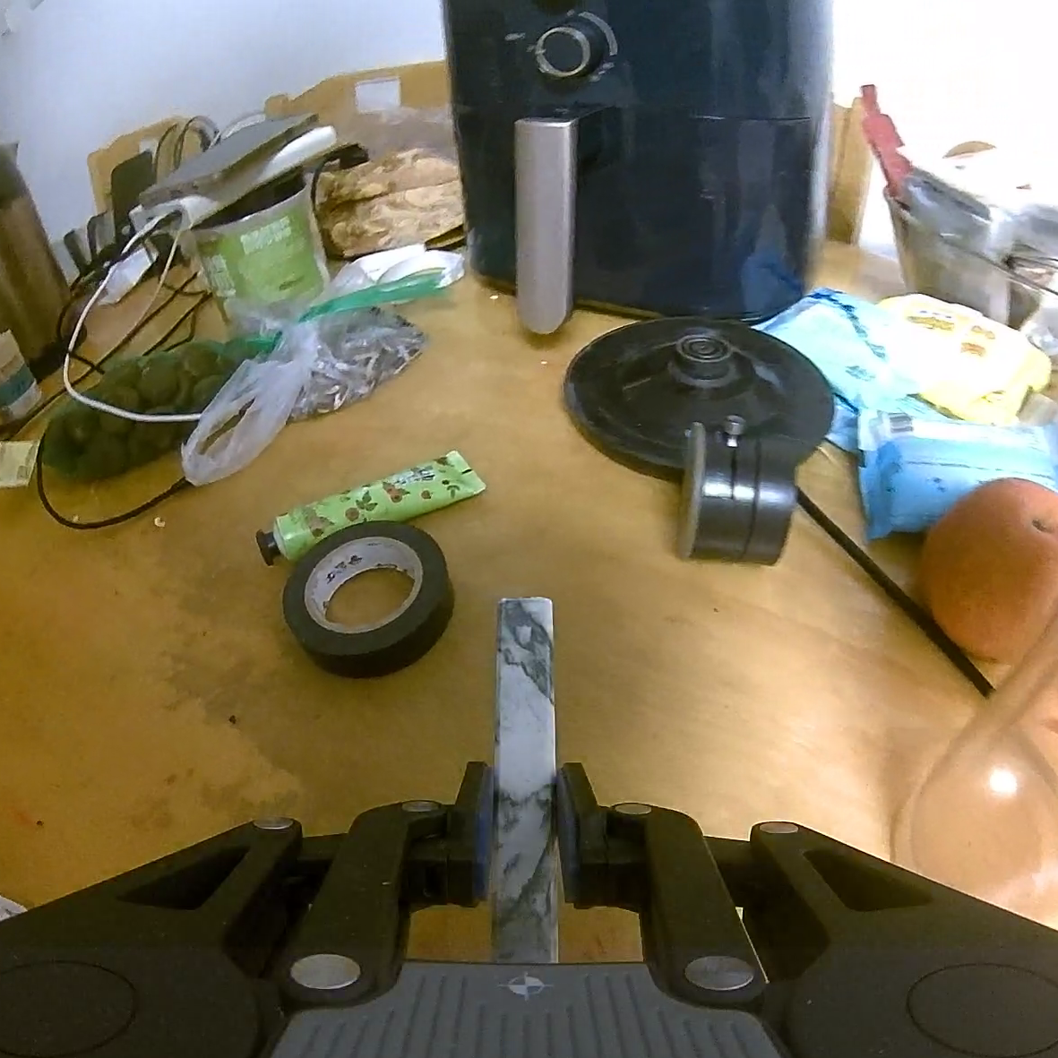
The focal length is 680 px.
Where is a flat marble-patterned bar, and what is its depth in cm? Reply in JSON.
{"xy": [528, 685], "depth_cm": 13.0}
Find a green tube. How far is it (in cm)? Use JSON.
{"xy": [375, 511], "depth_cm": 30.5}
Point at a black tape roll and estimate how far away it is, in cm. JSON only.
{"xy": [368, 597], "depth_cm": 29.2}
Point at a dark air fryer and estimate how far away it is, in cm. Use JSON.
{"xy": [649, 148], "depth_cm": 31.6}
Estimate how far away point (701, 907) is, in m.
0.068
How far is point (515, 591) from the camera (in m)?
0.288
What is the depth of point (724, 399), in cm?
32.3
